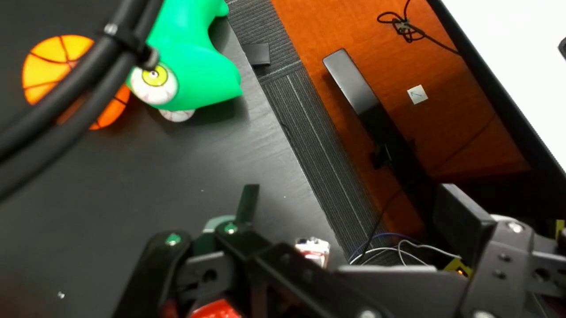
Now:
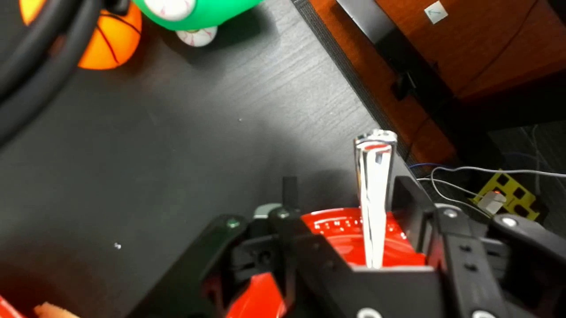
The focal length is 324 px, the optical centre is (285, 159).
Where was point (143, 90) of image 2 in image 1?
[119, 151]
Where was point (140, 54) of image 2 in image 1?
[123, 120]
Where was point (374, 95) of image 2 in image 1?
[353, 161]
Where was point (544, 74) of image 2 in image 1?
[497, 173]
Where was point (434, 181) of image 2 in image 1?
[401, 252]
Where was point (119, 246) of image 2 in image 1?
[63, 295]
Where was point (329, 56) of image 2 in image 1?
[291, 146]
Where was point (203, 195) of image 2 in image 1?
hidden
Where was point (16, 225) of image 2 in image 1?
out of view
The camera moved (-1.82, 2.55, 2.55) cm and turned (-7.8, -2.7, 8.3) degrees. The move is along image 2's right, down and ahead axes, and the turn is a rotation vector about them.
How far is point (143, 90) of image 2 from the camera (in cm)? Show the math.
Same point in image 1: (119, 151)
Lens distortion: small
Corrected for the turn = (119, 151) rotated by (7.8, 2.7, -8.3) degrees = (134, 130)
Disparity in y = 130 − 90 = 40 px
Pixels from centre = 130 − 159 = -29 px
Depth = (focal length × move down − pixels from centre × move ahead) ÷ disparity = (324 × 2.55 − (-29) × 2.55) ÷ 40 = (826.2 − (-73.95)) ÷ 40 = 900.15 ÷ 40 = 22.5 cm
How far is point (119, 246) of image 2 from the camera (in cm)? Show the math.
Same point in image 1: (63, 295)
Lens distortion: small
Corrected for the turn = (63, 295) rotated by (7.8, 2.7, -8.3) degrees = (112, 269)
Disparity in y = 269 − 246 = 23 px
Pixels from centre = 269 − 159 = 110 px
Depth = (focal length × move down − pixels from centre × move ahead) ÷ disparity = (324 × 2.55 − 110 × 2.55) ÷ 23 = (826.2 − 280.5) ÷ 23 = 545.7 ÷ 23 = 23.7 cm
